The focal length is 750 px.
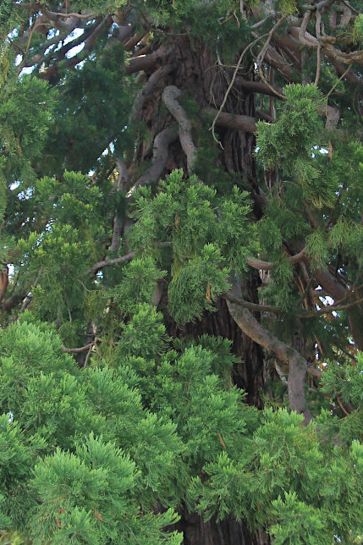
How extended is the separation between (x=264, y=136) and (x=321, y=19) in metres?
0.95

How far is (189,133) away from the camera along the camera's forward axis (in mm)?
5963

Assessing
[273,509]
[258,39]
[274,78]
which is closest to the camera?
[273,509]

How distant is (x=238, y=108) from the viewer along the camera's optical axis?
7.28 m

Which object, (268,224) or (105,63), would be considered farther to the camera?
(105,63)

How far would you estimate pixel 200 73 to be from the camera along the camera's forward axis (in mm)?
7206

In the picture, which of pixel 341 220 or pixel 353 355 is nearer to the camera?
pixel 341 220

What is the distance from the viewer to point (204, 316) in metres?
6.70

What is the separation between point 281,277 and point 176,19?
176 cm

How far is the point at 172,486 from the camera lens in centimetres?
380

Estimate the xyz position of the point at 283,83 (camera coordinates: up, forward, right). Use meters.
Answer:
(1.67, 6.47, 0.90)

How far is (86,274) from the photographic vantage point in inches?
185

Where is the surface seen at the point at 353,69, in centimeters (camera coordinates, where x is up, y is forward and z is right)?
(141, 508, 120)

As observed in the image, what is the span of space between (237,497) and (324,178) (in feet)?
5.64

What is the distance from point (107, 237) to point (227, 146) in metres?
2.23

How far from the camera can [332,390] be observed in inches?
161

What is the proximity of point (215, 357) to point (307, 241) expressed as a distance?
870 mm

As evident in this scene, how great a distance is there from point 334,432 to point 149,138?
3.88 meters

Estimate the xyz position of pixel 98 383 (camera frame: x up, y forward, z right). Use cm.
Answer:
(-50, 358, -38)

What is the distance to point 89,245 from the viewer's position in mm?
4593

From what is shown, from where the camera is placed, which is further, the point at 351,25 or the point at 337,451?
the point at 351,25

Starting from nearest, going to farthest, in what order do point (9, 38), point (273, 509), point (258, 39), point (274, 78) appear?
point (273, 509) → point (9, 38) → point (258, 39) → point (274, 78)

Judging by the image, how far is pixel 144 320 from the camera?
4271mm
